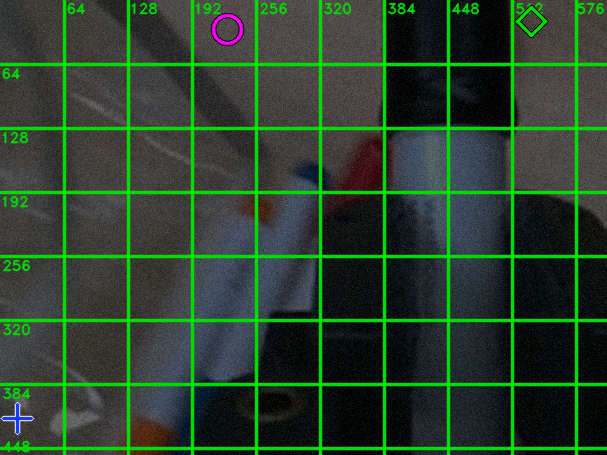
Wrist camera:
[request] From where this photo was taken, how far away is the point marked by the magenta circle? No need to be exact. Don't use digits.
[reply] Thirty-seven centimetres
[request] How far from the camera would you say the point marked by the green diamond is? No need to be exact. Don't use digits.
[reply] Thirty-five centimetres
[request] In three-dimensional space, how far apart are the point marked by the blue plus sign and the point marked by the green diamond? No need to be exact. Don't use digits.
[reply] Twenty-five centimetres
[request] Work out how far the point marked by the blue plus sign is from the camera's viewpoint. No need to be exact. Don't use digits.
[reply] Thirty-two centimetres
